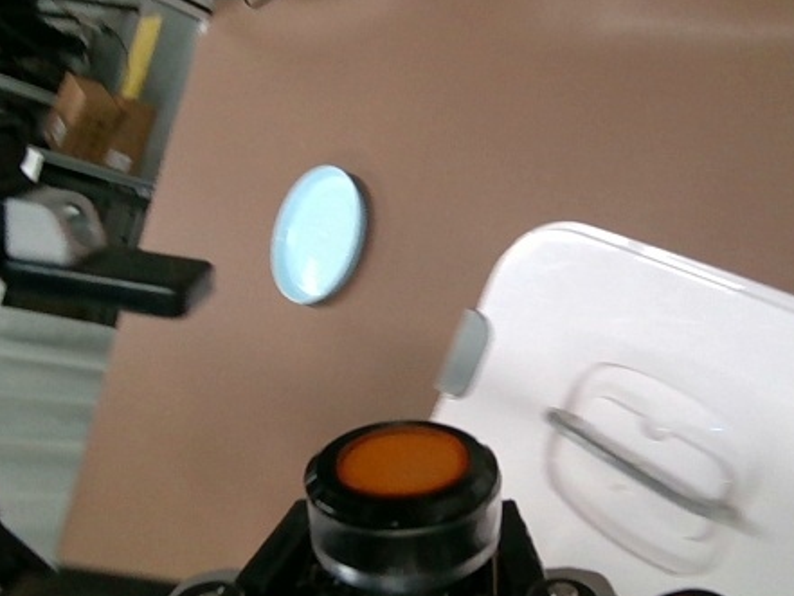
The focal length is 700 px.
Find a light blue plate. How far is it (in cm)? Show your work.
Location: (321, 227)
Endpoints: (296, 302), (340, 170)
Apparent size = √((340 − 296)² + (302 − 170)²) = 139 px
True size ≈ 18.4 cm
Distance = focal length × true size / apparent size = 700 × 18.4 / 139 = 92.7 cm
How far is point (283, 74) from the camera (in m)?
1.106
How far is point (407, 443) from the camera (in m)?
0.132
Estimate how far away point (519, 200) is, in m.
0.712
